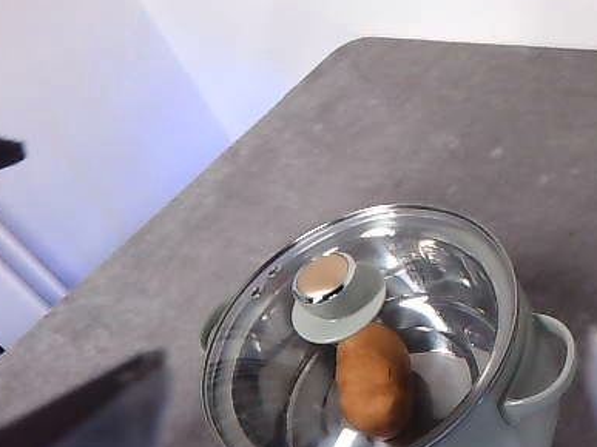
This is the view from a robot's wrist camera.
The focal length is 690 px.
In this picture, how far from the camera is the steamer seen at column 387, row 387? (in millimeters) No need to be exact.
488
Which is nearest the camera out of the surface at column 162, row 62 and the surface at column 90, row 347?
surface at column 90, row 347
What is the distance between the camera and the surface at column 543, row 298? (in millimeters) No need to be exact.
603
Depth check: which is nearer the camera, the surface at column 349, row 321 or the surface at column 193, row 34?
surface at column 349, row 321
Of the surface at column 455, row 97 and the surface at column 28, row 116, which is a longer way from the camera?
surface at column 28, row 116
